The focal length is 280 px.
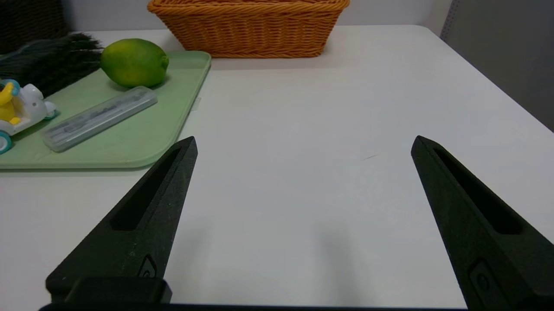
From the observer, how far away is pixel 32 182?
0.256m

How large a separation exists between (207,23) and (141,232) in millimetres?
404

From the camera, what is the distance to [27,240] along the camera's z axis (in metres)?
0.211

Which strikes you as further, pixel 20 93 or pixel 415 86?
pixel 415 86

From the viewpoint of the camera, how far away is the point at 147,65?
35.2 centimetres

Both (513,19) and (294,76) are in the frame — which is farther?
(513,19)

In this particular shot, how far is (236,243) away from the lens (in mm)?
207

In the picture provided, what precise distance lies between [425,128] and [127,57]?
36.0cm

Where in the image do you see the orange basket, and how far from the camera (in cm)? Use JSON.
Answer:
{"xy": [249, 27], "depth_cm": 41.2}

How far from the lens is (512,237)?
70mm

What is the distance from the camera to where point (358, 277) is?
0.187 m

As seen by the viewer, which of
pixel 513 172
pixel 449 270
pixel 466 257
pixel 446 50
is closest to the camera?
pixel 466 257

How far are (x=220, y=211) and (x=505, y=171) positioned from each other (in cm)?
25.9

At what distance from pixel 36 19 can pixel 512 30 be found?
2.952 feet

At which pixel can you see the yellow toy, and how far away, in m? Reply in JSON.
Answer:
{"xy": [17, 110], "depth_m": 0.293}

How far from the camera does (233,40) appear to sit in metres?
0.434

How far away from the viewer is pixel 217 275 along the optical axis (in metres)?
0.189

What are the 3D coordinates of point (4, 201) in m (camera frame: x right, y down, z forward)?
(-0.237, 0.038, 0.240)

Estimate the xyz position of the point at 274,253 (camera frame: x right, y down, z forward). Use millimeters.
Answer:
(-3, 69, 200)
